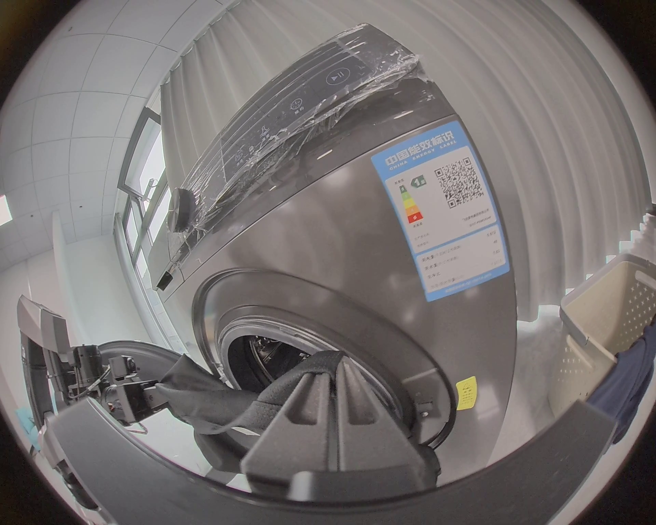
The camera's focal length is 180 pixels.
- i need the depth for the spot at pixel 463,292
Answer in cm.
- 11 cm
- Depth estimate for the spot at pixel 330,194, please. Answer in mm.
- 122 mm
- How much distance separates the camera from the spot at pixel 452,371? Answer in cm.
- 12 cm
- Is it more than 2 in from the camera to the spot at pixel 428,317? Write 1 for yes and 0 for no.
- 1
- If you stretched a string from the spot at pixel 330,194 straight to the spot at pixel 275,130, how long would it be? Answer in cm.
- 7 cm
